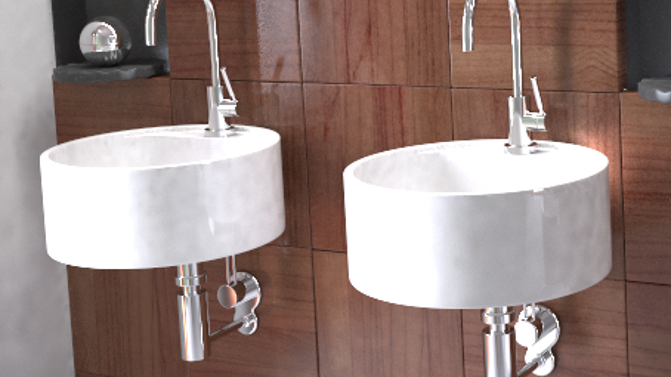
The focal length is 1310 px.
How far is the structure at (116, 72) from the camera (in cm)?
265.3
